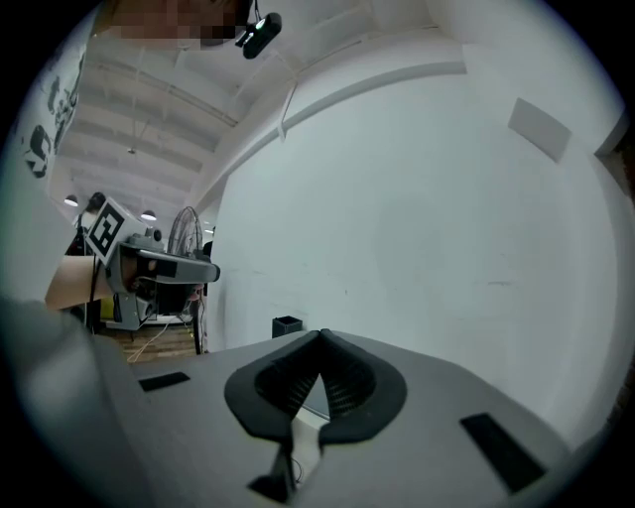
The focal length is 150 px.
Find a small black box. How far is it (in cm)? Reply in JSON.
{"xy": [288, 325], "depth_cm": 53.6}
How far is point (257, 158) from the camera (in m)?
1.20
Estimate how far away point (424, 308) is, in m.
0.38
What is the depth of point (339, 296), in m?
0.55
